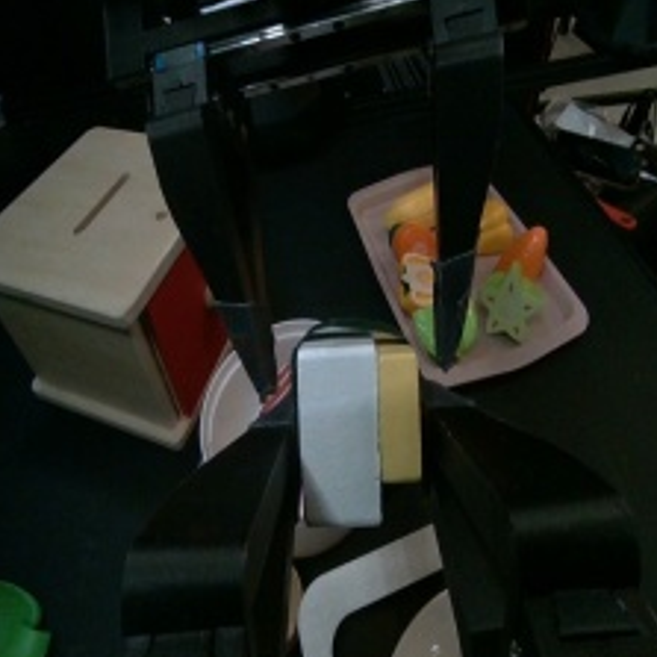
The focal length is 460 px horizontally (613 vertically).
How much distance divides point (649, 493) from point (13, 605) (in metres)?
0.417

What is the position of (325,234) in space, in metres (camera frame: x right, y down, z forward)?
(-0.003, -0.074, 0.485)

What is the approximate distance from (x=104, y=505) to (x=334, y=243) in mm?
271

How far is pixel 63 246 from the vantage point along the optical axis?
319 millimetres

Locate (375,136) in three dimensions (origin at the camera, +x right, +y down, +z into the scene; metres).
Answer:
(0.060, -0.182, 0.582)

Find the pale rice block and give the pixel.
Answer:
(346,434)

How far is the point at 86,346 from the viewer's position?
12.66 inches

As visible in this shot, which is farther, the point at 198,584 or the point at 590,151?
the point at 590,151

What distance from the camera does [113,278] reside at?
11.69 inches

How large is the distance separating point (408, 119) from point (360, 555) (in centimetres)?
44.3

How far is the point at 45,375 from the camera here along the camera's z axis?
1.228 ft

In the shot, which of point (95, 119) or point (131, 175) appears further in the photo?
point (95, 119)

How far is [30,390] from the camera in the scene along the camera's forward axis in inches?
15.96

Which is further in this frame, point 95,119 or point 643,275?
point 95,119

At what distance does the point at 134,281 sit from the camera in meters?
0.293

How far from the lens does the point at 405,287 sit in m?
0.401

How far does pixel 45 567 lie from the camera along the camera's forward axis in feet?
1.042

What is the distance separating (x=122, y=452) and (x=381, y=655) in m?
0.228
